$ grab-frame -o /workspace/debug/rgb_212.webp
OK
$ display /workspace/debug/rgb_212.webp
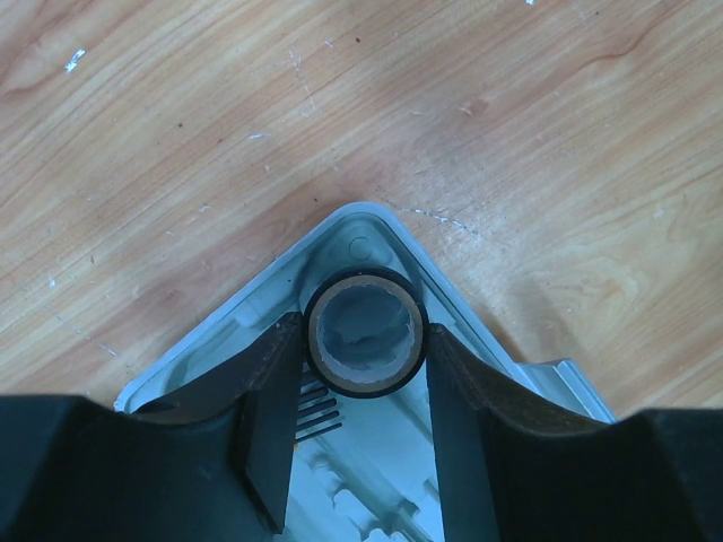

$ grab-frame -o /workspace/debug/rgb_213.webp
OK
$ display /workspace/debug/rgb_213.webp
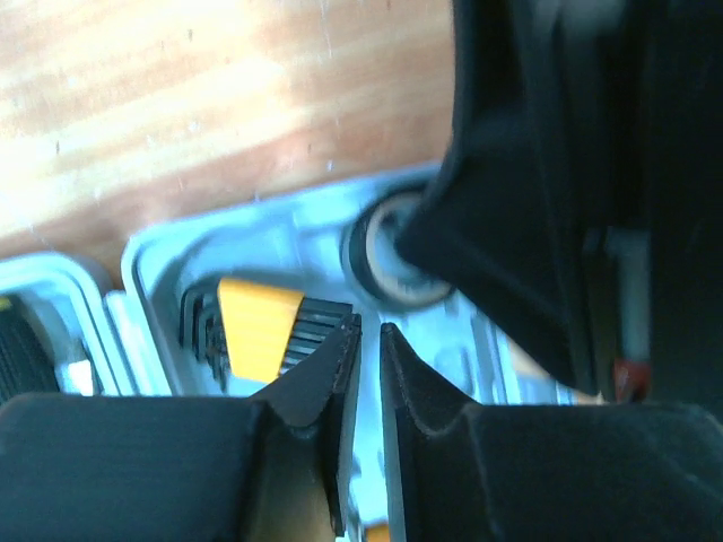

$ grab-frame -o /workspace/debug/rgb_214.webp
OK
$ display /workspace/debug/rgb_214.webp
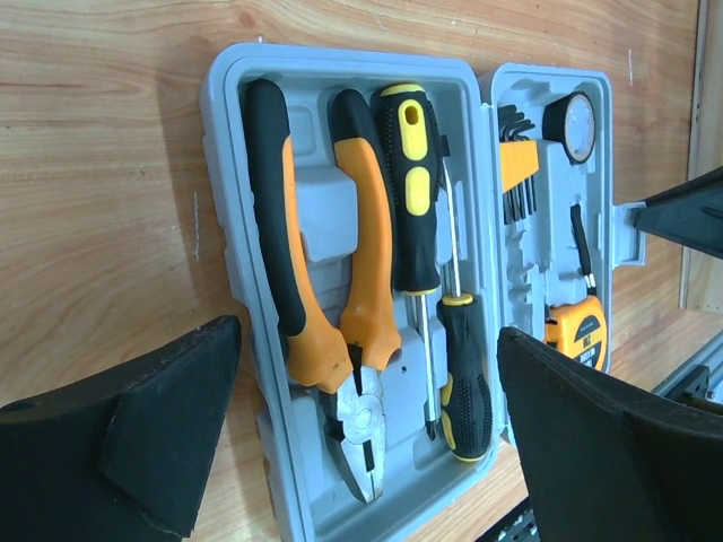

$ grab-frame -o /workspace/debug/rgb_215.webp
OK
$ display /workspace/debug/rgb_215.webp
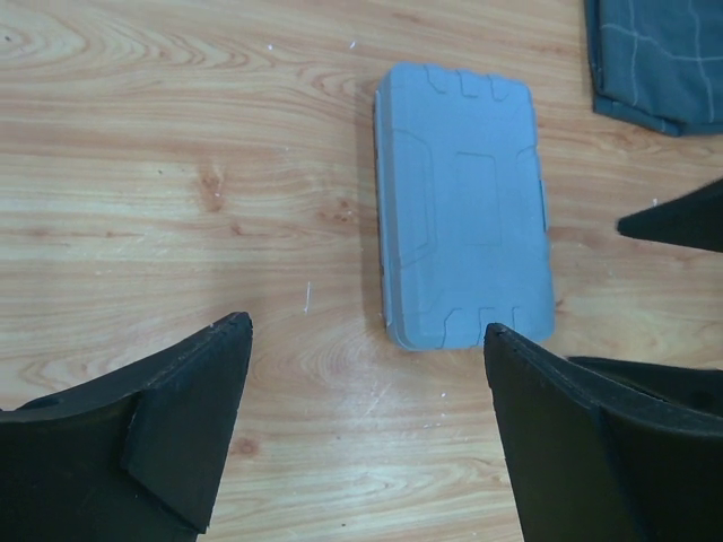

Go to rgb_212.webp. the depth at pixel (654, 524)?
37 mm

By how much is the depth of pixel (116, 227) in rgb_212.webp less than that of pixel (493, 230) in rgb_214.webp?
49 mm

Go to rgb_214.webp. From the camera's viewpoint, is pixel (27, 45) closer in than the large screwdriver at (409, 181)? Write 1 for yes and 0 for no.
1

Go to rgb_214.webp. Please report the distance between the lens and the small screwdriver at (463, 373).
207 mm

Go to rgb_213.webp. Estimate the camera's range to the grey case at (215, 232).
147 mm

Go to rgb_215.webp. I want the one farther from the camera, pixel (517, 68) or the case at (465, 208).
pixel (517, 68)

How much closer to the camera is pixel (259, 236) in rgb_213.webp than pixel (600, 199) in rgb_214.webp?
124 mm

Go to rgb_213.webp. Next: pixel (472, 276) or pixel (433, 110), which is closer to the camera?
pixel (472, 276)

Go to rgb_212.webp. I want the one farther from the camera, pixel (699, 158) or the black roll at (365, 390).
pixel (699, 158)

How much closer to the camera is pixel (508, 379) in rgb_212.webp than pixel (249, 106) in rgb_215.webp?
215 mm

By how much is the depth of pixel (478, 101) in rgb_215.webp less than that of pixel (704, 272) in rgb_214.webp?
126 mm

